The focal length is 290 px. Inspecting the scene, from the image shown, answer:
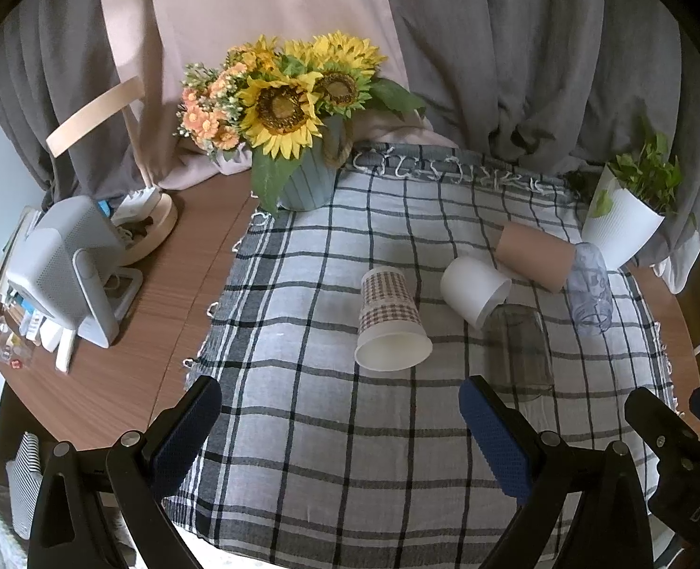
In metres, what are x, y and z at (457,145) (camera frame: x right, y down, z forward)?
(0.212, -0.276, 0.498)

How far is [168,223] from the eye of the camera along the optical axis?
1.433 feet

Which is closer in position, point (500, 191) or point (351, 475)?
point (351, 475)

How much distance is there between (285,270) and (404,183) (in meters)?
0.267

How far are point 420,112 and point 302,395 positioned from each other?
0.454 metres

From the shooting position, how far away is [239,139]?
10.65 inches

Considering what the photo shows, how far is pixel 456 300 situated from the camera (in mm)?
298

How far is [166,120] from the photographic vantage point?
0.455 meters

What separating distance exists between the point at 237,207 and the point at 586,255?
0.578 meters

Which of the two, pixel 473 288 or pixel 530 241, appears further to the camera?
pixel 530 241

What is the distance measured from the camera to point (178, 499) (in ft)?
0.653

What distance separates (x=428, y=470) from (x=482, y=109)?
518mm

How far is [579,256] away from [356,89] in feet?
1.251

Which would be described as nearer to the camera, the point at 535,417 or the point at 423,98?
the point at 535,417

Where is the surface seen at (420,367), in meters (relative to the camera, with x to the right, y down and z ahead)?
(0.076, 0.087, 0.293)

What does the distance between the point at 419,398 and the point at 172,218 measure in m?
0.492

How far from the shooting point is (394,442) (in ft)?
0.808

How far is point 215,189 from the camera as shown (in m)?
0.526

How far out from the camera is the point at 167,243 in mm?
436

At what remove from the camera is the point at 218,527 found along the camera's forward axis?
186 mm

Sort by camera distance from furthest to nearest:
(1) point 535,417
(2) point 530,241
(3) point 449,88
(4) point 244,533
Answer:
(3) point 449,88, (2) point 530,241, (1) point 535,417, (4) point 244,533

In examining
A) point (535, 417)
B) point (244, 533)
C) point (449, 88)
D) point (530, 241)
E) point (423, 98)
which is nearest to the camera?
point (244, 533)

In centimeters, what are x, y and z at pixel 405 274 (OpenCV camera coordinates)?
(7.2, -1.3, 36.8)
